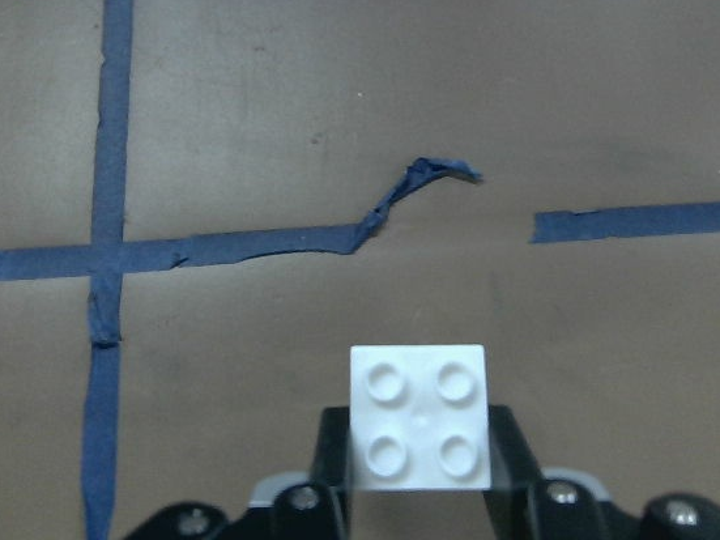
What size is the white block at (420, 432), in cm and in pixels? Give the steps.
Real size ≈ 3.1 cm
Endpoints: (420, 345), (420, 489)
Size in pixels = 489 − 345 = 144 px
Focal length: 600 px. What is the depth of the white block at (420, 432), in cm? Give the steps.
Depth = focal length × real size / size in pixels = 600 × 3.1 / 144 = 12.9 cm
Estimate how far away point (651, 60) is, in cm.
21.1
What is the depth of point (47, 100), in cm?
20.3
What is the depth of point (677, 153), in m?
0.202
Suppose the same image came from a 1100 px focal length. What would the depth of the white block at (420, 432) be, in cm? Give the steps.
Depth = focal length × real size / size in pixels = 1100 × 3.1 / 144 = 23.7 cm
